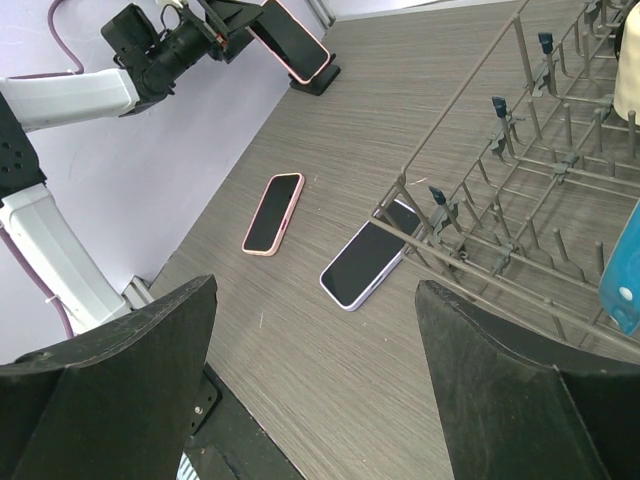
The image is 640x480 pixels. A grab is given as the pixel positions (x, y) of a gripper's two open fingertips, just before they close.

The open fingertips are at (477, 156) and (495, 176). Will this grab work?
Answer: No

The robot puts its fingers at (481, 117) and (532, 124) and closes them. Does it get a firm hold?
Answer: Yes

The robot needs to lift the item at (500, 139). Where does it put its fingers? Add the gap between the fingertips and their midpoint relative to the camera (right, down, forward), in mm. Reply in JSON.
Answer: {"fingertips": [[491, 114], [512, 133]], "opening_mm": 37, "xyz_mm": [174, -112, 376]}

